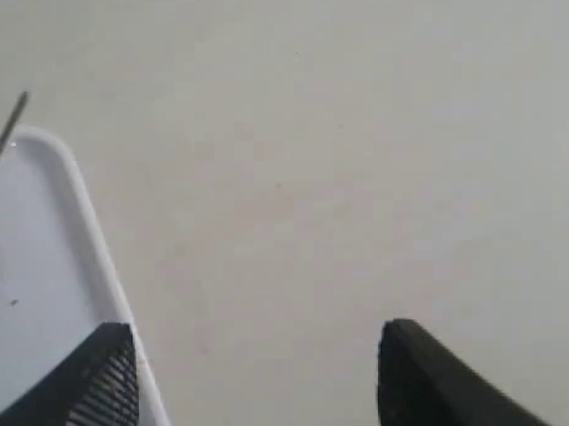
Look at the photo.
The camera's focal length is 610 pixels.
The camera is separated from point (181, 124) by 34.5cm.
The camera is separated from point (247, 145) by 34.5cm.
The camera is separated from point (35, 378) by 32.3cm.
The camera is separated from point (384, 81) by 35.2cm.
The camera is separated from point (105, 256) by 33.2cm.
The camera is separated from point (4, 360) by 32.3cm.
